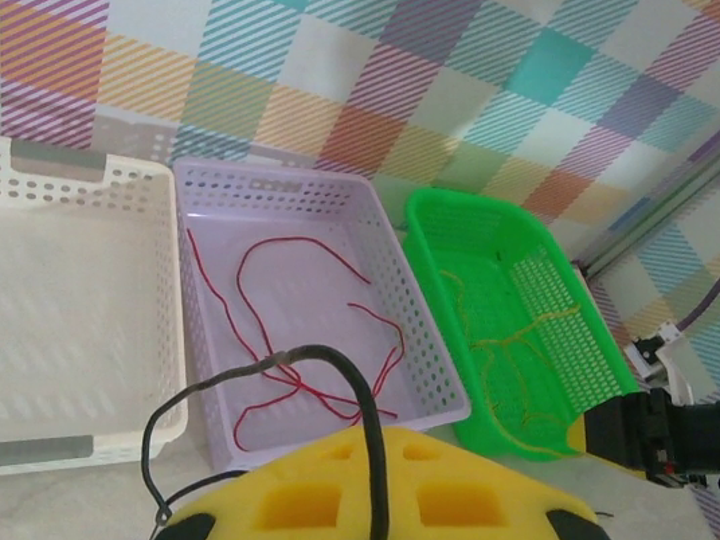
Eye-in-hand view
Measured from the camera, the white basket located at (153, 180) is 55.6 centimeters away.
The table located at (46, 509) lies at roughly 40.5 centimeters from the camera.
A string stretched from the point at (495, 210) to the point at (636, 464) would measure 43.1 centimeters.
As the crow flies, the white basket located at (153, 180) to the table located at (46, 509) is 31.4 centimeters.
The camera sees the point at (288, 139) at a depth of 65.9 centimeters.
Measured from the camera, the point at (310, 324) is 61.5 centimeters away.
